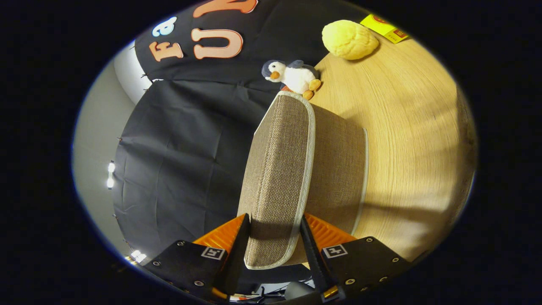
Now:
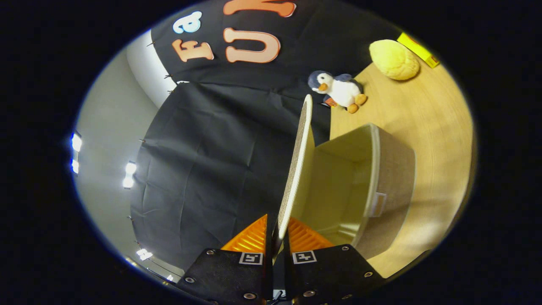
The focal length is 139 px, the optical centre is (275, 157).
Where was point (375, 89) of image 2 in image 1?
[331, 73]
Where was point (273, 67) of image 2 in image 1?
[239, 61]
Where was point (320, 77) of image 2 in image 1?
[271, 65]
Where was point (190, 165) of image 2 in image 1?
[162, 160]
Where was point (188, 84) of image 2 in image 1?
[162, 81]
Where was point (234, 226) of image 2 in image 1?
[205, 219]
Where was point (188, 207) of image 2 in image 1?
[162, 202]
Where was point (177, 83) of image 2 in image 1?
[152, 81]
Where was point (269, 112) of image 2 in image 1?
[235, 105]
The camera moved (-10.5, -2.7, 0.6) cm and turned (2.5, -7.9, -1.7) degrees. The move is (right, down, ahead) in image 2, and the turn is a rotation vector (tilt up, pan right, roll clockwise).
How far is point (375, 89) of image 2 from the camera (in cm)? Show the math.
Match in image 1: (331, 73)
Lens distortion: too large to triangulate
Depth by eye ≈ 33.6 cm
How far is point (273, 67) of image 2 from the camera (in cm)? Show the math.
Match in image 1: (239, 61)
Lens distortion: too large to triangulate
Depth by eye ≈ 67.7 cm
